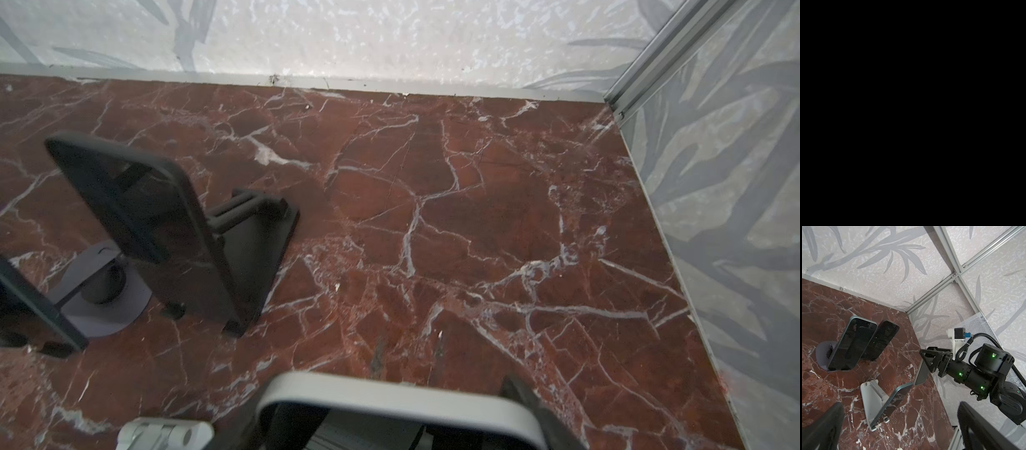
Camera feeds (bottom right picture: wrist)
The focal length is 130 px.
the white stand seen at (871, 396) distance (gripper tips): 33.0 cm
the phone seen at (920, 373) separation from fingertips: 37.5 cm
